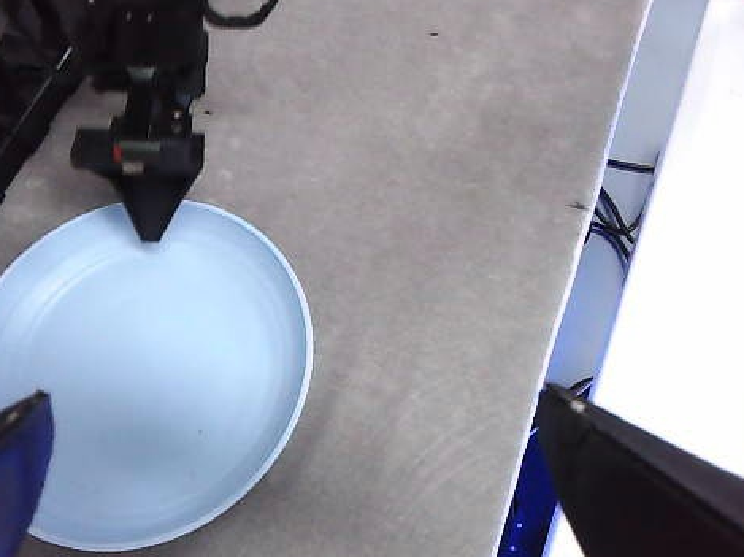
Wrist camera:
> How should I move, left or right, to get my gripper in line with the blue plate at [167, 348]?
left
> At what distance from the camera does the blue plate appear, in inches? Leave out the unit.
16.4
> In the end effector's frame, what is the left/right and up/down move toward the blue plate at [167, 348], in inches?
3.0 left, 4.7 down
